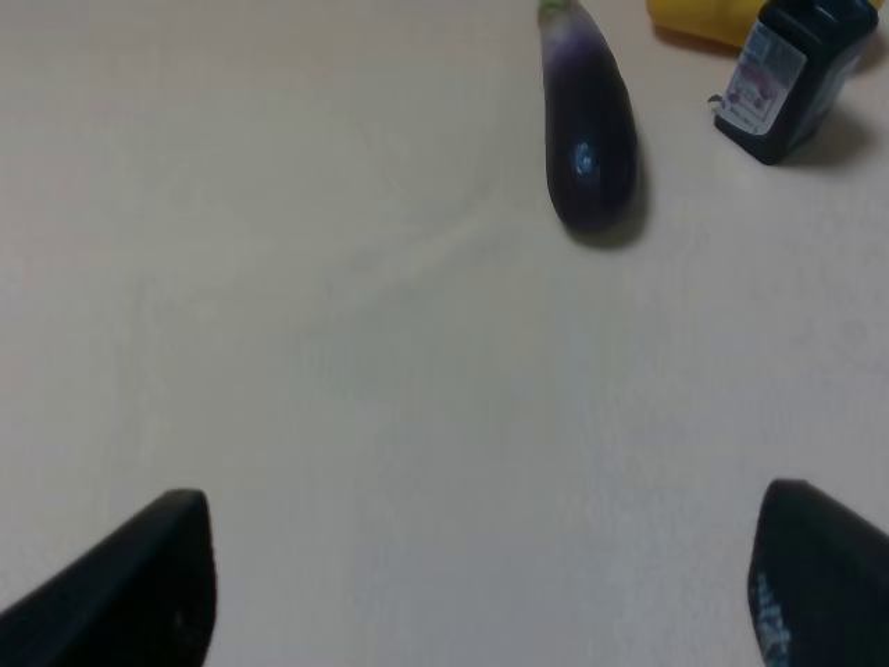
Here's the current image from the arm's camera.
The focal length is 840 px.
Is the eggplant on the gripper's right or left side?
right
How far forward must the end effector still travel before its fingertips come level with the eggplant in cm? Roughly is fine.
26cm
